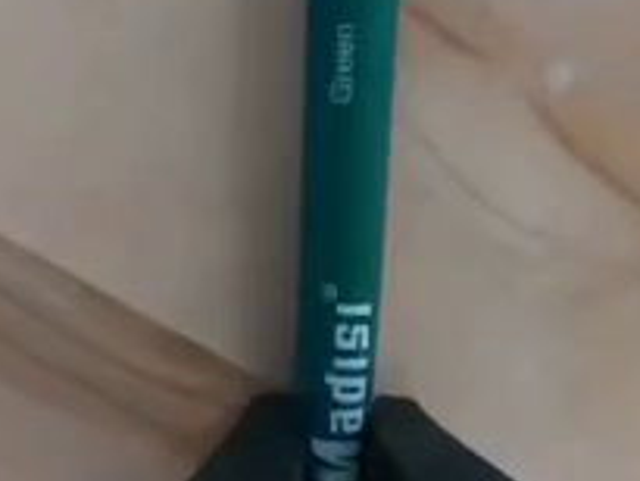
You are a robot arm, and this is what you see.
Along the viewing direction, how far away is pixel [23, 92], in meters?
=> roughly 0.079 meters
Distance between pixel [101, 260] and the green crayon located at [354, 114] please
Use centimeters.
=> roughly 2.5 centimeters
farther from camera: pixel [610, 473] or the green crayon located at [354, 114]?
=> pixel [610, 473]
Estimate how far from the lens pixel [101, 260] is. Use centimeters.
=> roughly 8.6 centimeters
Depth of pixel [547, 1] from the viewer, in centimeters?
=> roughly 8.1 centimeters
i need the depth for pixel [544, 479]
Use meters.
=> roughly 0.101 meters
